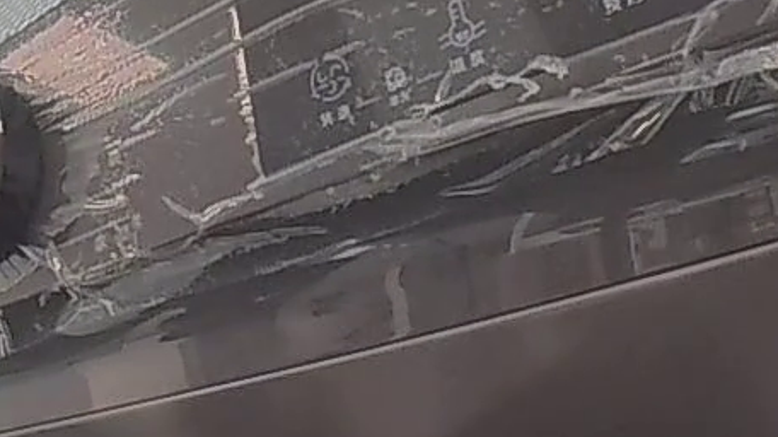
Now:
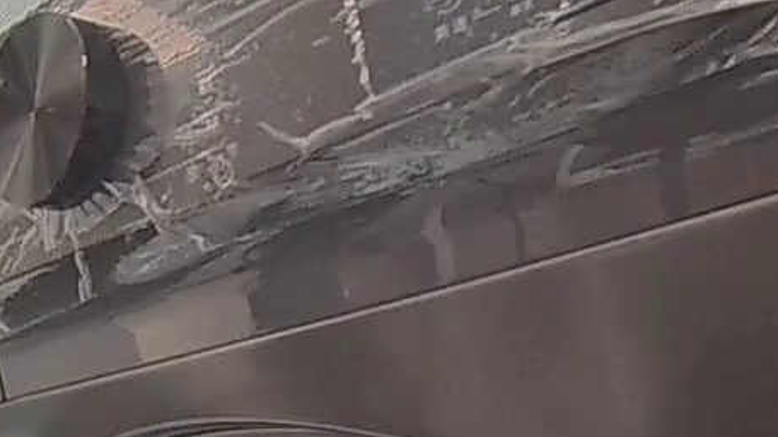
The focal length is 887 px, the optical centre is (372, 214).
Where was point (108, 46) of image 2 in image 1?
[25, 114]
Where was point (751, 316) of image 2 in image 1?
[616, 394]
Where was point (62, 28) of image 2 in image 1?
out of view
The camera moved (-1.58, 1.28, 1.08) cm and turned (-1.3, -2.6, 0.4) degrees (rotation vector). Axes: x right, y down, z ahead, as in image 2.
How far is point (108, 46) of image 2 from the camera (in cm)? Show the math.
In image 1: (25, 114)
Lens distortion: too large to triangulate
Depth ≈ 24.7 cm
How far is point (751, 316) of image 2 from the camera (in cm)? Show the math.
In image 1: (616, 394)
Lens distortion: too large to triangulate
Depth ≈ 16.8 cm
